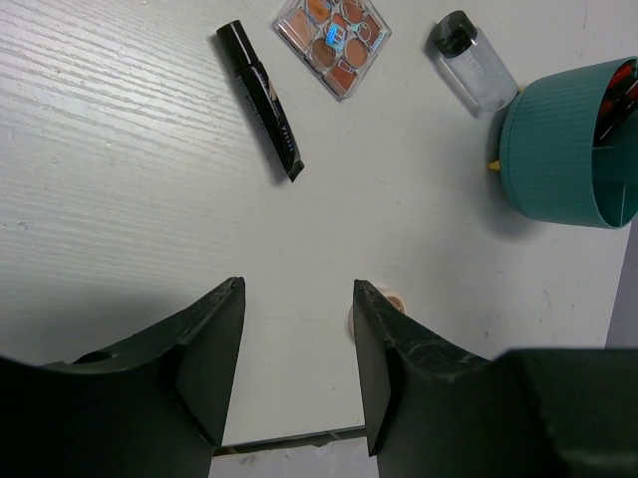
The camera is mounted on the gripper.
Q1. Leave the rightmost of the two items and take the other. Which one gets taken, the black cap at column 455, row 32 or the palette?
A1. the palette

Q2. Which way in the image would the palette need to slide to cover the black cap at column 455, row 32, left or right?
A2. right

